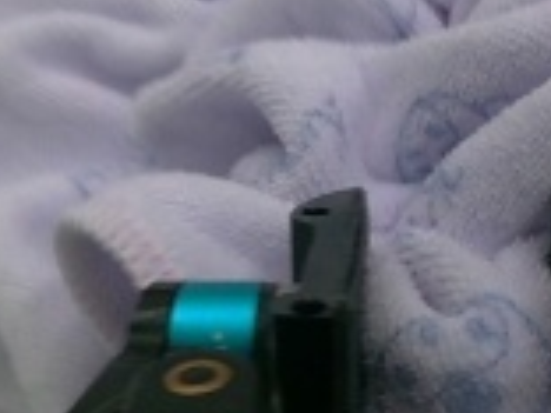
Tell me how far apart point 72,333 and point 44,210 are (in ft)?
0.12

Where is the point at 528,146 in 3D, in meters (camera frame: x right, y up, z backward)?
(0.035, 0.008, -0.104)

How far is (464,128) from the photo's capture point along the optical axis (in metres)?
0.12

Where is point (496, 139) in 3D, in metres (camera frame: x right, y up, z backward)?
(0.031, 0.010, -0.106)

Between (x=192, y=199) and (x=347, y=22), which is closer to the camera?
(x=192, y=199)

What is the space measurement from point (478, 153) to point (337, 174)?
32 millimetres

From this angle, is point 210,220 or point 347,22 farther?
point 347,22

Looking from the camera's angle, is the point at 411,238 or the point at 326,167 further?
the point at 326,167

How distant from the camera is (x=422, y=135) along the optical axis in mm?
131

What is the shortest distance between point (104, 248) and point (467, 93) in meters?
0.06

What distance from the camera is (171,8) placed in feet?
0.62

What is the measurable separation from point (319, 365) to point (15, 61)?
13.0 cm

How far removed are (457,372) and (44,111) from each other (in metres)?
0.12

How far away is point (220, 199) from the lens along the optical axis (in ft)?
0.40

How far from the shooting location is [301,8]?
0.17 m

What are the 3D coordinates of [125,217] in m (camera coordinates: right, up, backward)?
(-0.022, -0.002, -0.119)

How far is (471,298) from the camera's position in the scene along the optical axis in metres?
0.10

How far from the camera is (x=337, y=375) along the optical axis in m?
0.08

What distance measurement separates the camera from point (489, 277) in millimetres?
100

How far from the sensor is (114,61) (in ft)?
0.60

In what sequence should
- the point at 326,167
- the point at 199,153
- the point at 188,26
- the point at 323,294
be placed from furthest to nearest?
the point at 188,26 > the point at 199,153 > the point at 326,167 > the point at 323,294

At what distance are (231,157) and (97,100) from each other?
0.120ft

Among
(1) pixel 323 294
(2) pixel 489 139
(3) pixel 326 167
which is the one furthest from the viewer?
(3) pixel 326 167
